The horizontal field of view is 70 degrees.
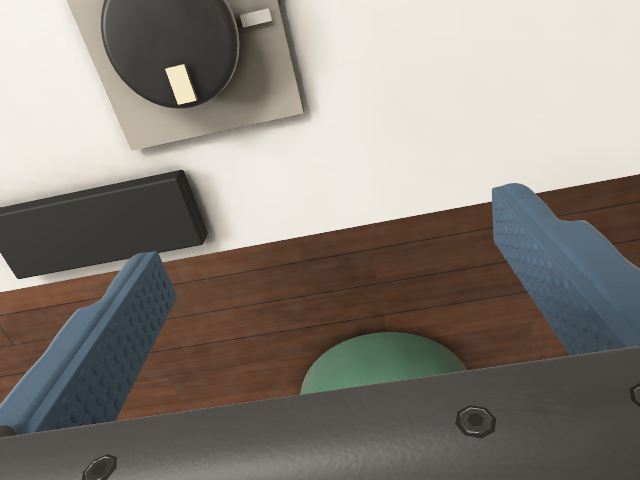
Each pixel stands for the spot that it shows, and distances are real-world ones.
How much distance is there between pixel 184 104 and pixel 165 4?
0.154ft

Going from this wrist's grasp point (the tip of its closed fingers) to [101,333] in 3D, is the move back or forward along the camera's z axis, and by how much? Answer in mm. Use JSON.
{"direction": "back", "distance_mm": 36}

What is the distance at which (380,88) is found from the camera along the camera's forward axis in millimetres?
269

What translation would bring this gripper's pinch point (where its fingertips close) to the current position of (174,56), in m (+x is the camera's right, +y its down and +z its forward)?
(-0.074, -0.094, 0.076)

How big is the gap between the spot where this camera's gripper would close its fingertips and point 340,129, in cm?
14.7

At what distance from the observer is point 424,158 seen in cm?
29.0

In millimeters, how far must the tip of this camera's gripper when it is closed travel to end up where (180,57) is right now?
140

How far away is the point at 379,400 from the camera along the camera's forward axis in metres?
0.062

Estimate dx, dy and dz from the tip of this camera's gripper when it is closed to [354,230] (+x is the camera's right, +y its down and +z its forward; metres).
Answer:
(0.087, -0.026, 0.999)

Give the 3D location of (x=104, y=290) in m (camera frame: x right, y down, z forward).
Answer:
(-0.596, 0.140, 1.254)

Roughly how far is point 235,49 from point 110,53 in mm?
63

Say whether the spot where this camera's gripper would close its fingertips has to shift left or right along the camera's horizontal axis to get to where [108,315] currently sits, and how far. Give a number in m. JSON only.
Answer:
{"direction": "left", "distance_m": 0.059}

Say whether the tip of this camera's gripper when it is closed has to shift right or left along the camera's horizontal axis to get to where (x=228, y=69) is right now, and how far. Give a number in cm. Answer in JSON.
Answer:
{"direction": "left", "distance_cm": 4.8}

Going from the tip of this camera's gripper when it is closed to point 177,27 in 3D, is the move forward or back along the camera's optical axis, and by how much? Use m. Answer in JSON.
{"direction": "forward", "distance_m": 0.069}

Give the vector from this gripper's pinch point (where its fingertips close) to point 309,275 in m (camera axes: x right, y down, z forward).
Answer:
(-0.029, 0.094, 1.067)

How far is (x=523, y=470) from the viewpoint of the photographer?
0.049 m

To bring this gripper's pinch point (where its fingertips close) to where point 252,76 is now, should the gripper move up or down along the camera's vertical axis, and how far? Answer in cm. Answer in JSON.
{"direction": "up", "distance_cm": 9.5}

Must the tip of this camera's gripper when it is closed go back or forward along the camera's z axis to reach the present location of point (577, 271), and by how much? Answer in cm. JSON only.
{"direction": "back", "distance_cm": 5.6}

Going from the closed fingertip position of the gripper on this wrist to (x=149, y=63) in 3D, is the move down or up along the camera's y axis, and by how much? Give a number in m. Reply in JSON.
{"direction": "up", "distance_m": 0.092}

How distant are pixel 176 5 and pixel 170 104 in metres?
0.048
